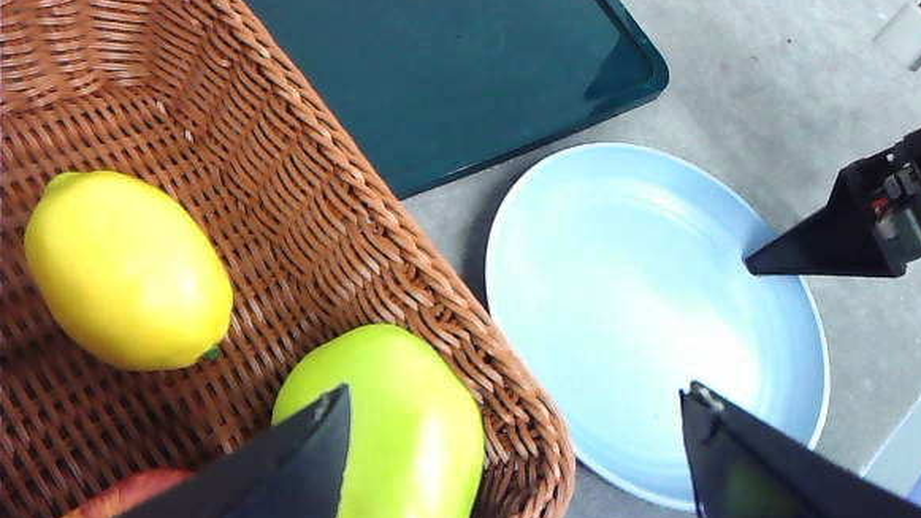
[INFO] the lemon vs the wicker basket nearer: The lemon.
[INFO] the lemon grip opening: 8 centimetres.
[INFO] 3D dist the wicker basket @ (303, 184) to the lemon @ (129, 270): 8 centimetres.
